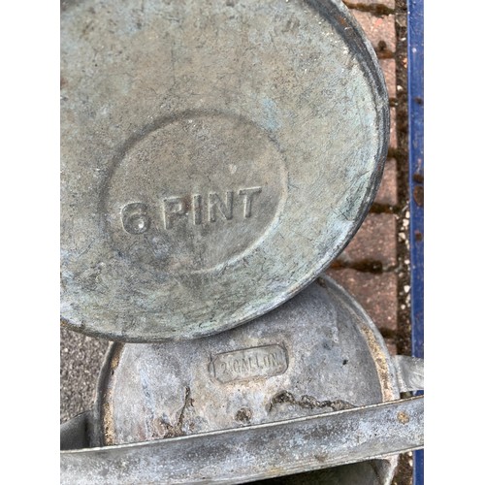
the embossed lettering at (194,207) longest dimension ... 7.5 centimeters
